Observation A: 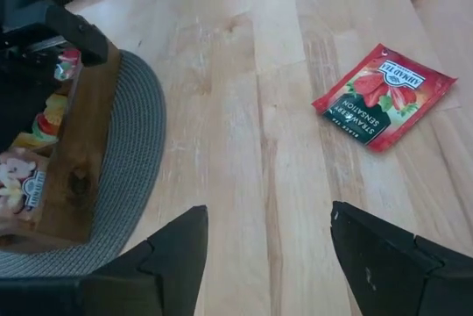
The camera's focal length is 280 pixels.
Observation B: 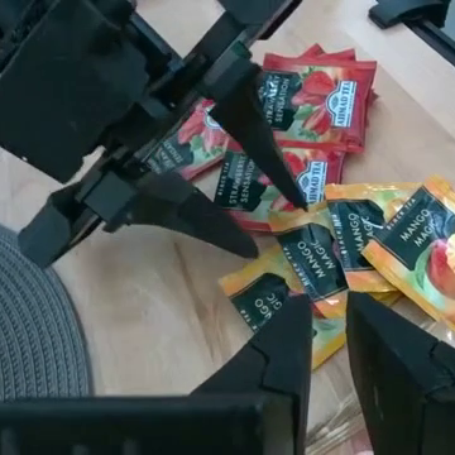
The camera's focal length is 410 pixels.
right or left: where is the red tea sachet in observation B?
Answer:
Right
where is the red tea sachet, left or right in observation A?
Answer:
Right
